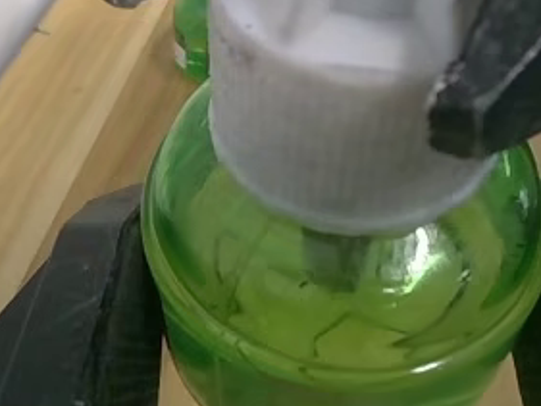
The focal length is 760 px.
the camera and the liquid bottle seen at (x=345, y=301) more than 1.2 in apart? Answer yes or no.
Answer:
yes
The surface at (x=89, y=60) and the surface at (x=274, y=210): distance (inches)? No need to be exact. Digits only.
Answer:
12
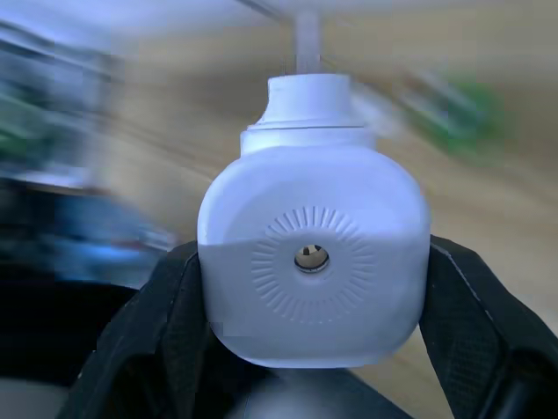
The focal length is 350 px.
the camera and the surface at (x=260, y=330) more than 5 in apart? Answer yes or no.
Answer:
no
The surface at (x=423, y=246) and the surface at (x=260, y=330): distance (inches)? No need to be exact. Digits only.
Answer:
2
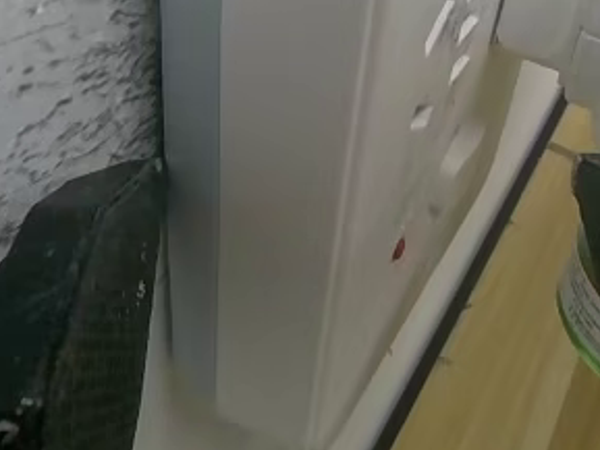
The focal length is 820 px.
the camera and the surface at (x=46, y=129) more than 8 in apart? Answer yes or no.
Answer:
no
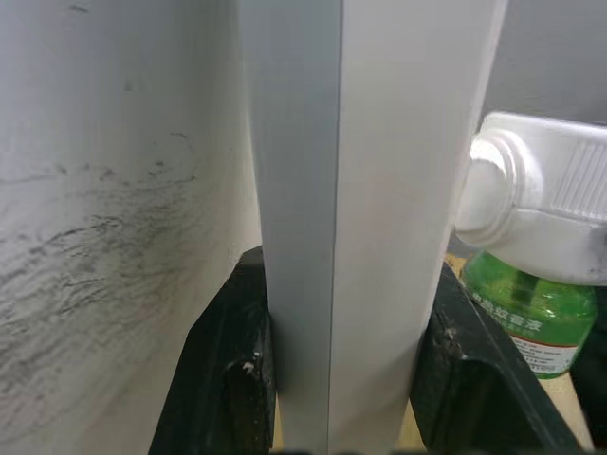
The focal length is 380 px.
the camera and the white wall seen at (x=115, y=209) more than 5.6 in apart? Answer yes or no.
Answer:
no
